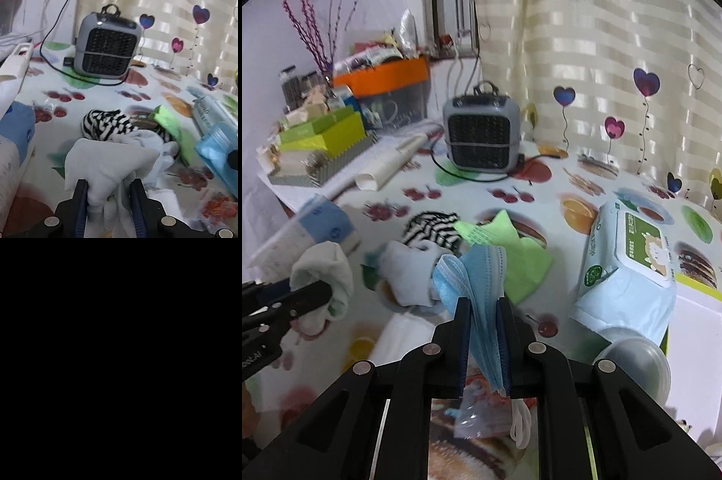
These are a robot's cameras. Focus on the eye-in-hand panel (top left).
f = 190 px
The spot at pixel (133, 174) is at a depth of 4 in.
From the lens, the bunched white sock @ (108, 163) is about 4 in away.
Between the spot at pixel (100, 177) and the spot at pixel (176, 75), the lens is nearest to the spot at pixel (100, 177).
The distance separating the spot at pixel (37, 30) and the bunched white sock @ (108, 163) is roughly 24 in.
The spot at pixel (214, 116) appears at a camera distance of 12 in.
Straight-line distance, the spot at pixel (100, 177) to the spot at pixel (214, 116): 11 in.
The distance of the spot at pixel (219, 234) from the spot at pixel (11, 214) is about 7 in.
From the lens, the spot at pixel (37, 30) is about 22 in away.
